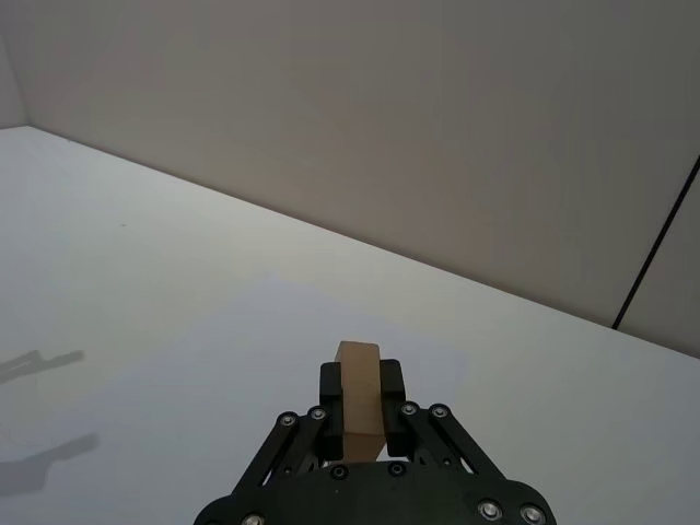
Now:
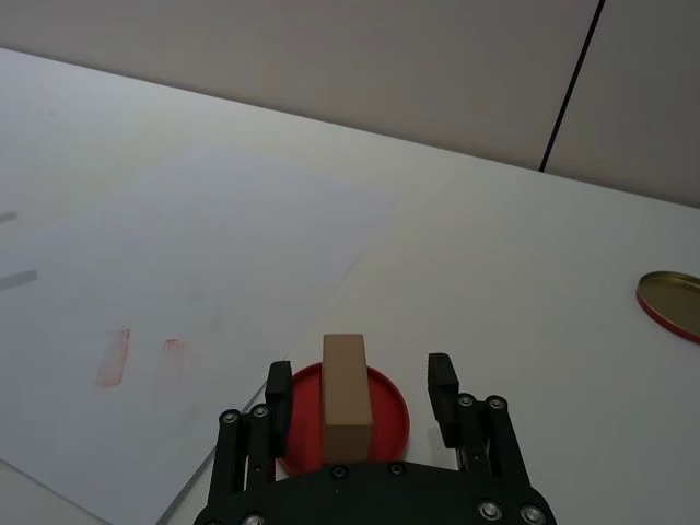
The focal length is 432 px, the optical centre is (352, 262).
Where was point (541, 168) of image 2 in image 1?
[615, 326]
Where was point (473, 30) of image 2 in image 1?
[554, 188]
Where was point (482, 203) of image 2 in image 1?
[562, 374]
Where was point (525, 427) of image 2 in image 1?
out of view
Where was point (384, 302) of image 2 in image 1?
hidden
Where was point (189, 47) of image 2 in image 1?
[266, 168]
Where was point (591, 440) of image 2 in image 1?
out of view
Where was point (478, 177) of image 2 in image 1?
[554, 337]
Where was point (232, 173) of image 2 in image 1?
[302, 315]
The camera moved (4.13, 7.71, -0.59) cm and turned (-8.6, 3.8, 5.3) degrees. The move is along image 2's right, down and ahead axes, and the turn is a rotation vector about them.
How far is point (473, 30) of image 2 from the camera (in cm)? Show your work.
In image 1: (554, 188)
Lens distortion: small
Corrected for the turn = (554, 188) rotated by (8.6, -3.8, -5.3) degrees = (517, 105)
Shift in y = 105 - 30 = 75 px
Pixels from centre = 105 - 262 = -157 px
Depth = (focal length * move down - pixels from centre * move ahead) / shift = (432 * 7.71 - (-157) * (-0.59)) / 75 = (3330.72 - 92.63) / 75 = 3238.09 / 75 = 43.2 cm
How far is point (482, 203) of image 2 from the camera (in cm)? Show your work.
In image 1: (562, 374)
Lens distortion: small
Corrected for the turn = (562, 374) rotated by (8.6, -3.8, -5.3) degrees = (529, 287)
Shift in y = 287 - 203 = 84 px
Pixels from centre = 287 - 262 = 25 px
Depth = (focal length * move down - pixels from centre * move ahead) / shift = (432 * 7.71 - 25 * (-0.59)) / 84 = (3330.72 - (-14.75)) / 84 = 3345.47 / 84 = 39.8 cm
